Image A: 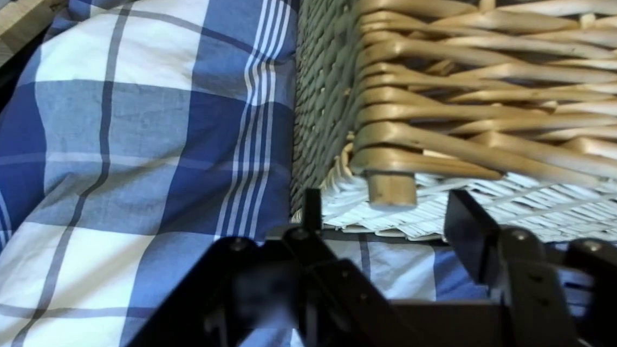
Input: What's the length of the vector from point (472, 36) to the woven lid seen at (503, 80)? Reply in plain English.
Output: About 2.1cm apart.
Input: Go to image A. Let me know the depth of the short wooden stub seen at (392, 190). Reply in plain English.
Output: I'd estimate 14.7cm.
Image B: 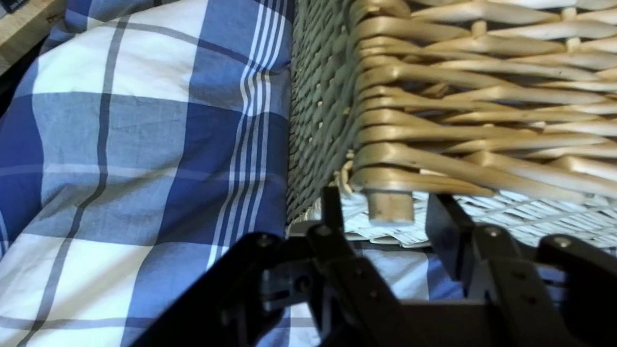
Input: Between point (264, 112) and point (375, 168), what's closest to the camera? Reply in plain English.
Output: Point (375, 168) sits closer.
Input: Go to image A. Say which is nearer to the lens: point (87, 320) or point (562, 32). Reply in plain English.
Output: Point (562, 32), it seems.
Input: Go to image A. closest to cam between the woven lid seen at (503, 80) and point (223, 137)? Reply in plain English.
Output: The closer one is the woven lid seen at (503, 80).
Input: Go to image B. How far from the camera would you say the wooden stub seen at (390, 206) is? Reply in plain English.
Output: Close to 15.4cm.
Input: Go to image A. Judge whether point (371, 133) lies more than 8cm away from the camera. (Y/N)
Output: Y
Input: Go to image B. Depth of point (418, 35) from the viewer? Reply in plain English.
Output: Looks like 16.9cm.
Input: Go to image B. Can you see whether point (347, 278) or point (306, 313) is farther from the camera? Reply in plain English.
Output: Point (306, 313) is more distant.
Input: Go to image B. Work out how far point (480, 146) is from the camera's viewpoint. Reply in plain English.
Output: Somewhere near 16.1cm.
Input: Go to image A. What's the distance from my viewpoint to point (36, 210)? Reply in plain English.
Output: Its depth is about 39.2cm.
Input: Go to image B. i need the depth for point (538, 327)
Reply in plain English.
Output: I'd estimate 7.7cm.
